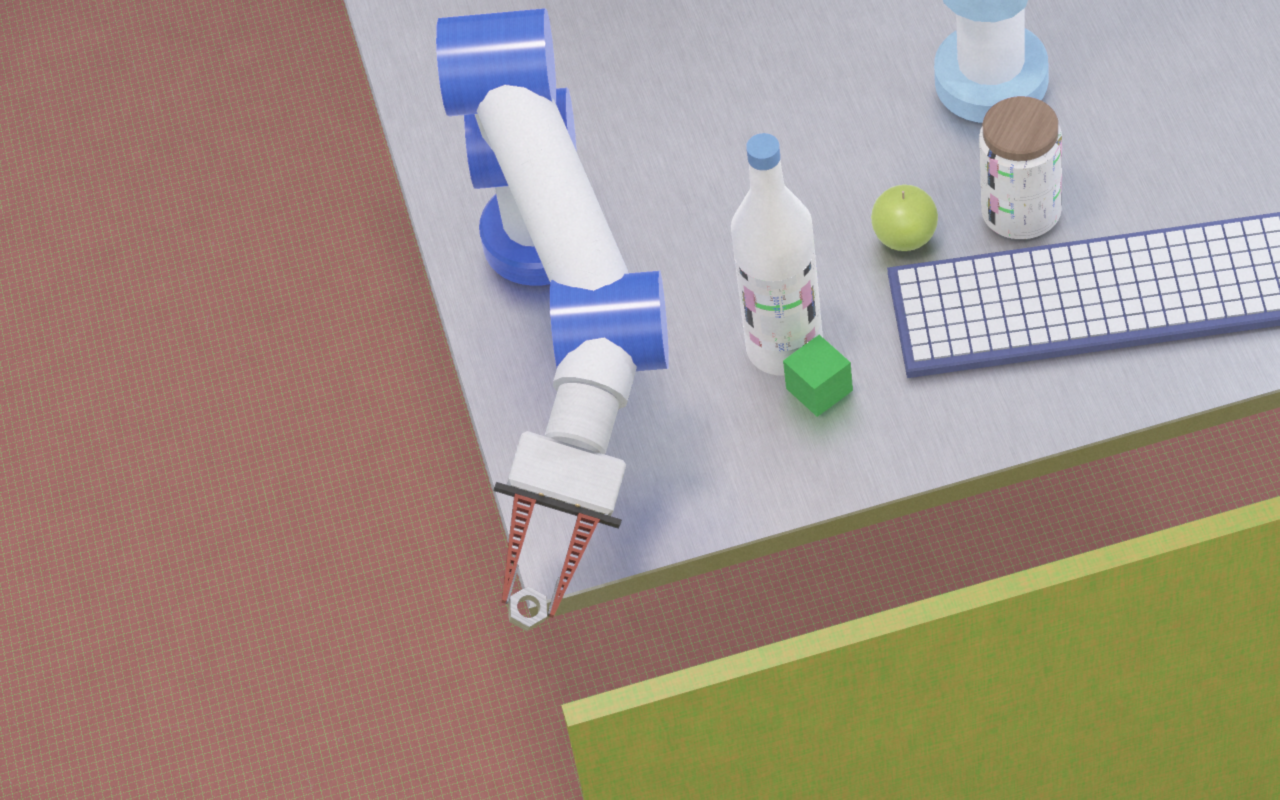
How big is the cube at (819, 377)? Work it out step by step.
True size ≈ 6.2 cm
Edges: (799, 349), (837, 401)
Apparent size = √((837 - 799)² + (401 - 349)²) = 64 px
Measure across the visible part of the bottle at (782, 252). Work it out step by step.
True size ≈ 7.5 cm
Edges: (735, 258), (814, 249)
Apparent size = √((814 - 735)² + (258 - 249)²) = 80 px
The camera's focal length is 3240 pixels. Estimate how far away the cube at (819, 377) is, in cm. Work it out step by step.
Depth = focal length · true size / apparent size = 3240 · 6.2 / 64 = 313.9 cm
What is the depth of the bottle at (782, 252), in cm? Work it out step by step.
Depth = focal length · true size / apparent size = 3240 · 7.5 / 80 = 303.8 cm
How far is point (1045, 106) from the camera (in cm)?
314.4
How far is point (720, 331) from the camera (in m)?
3.195
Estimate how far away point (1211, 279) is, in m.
3.149
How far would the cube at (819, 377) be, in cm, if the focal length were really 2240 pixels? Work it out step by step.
Depth = focal length · true size / apparent size = 2240 · 6.2 / 64 = 217.0 cm
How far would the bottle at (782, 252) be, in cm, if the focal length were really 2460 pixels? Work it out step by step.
Depth = focal length · true size / apparent size = 2460 · 7.5 / 80 = 230.6 cm
